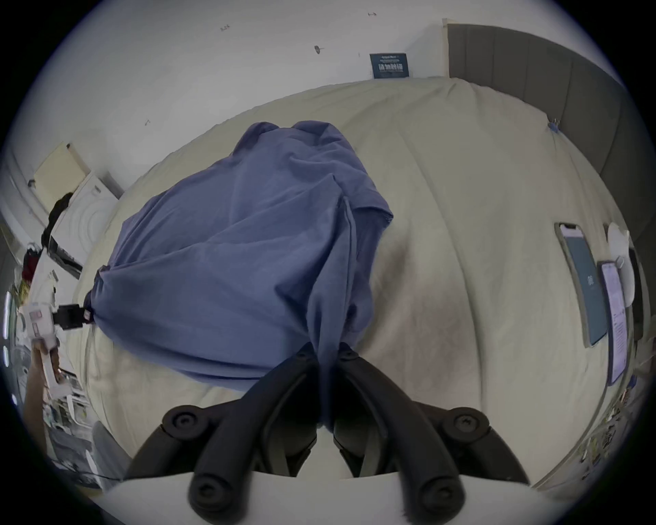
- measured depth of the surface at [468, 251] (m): 0.13
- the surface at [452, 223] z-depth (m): 0.14
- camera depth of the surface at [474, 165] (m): 0.17
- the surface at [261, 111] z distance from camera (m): 0.51
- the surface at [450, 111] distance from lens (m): 0.24
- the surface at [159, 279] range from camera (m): 0.19
